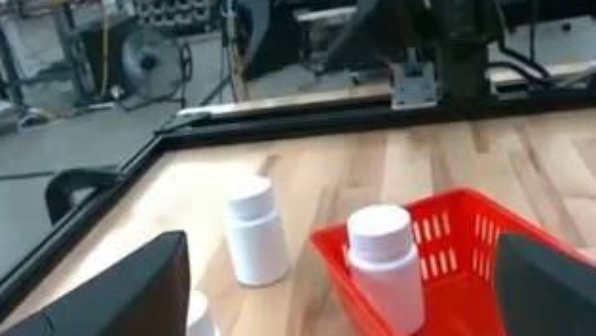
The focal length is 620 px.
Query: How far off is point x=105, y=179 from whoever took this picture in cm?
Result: 62.4 centimeters
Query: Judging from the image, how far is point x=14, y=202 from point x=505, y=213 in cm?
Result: 301.9 centimeters
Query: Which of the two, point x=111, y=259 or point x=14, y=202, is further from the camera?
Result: point x=14, y=202
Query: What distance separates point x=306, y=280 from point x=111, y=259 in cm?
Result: 18.1 centimeters
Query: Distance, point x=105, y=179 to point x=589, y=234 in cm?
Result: 44.5 centimeters
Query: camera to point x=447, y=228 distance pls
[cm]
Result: 40.1 centimeters
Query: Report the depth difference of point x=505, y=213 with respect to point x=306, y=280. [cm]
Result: -7.7 centimeters
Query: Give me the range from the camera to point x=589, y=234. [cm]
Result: 43.3 centimeters
